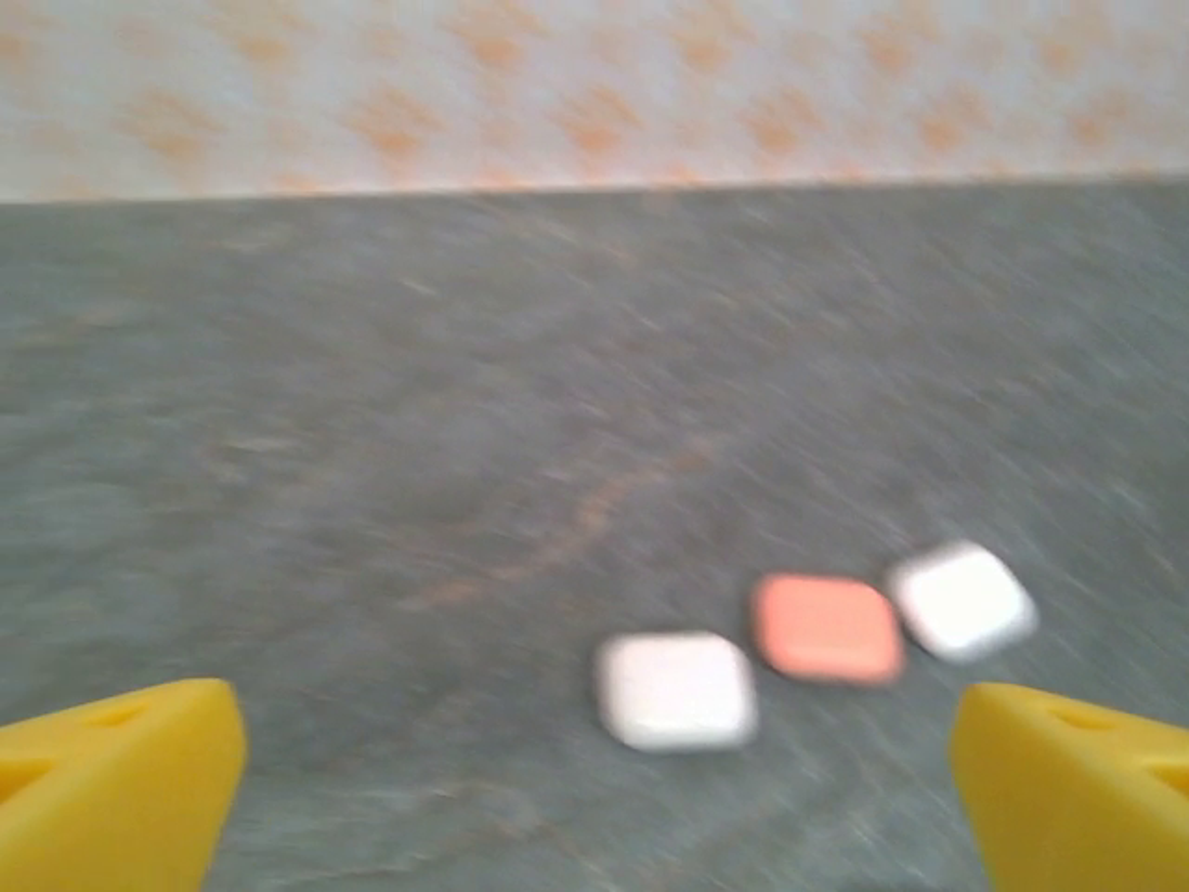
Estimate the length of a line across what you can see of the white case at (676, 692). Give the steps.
Actual span ≈ 4.6 cm
Endpoints: (676, 632), (676, 751)
Span in the image = 751 − 632 = 119 px
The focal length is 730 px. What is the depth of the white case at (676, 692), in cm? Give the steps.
Distance = focal length × actual span ÷ span in the image = 730 × 4.6 ÷ 119 = 28.2 cm
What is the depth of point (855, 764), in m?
0.298
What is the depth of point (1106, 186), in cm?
60.7
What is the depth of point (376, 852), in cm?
26.3
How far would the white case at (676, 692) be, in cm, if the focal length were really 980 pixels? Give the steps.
Distance = focal length × actual span ÷ span in the image = 980 × 4.6 ÷ 119 = 37.9 cm
